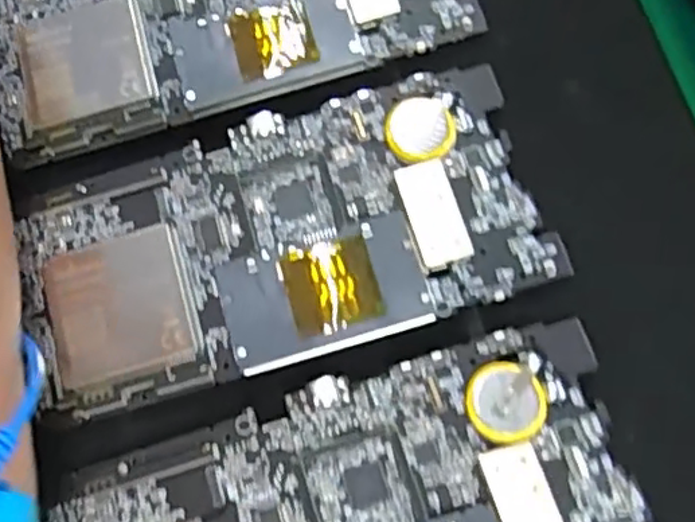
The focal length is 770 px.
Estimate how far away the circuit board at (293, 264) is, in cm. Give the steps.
Opposite edges: (24, 324), (520, 184)
Real size ≈ 14.9 cm
Size in the image = √((520 - 24)² + (324 - 184)²) = 515 px
Distance from the camera = focal length × real size / size in the image = 770 × 14.9 / 515 = 22.3 cm
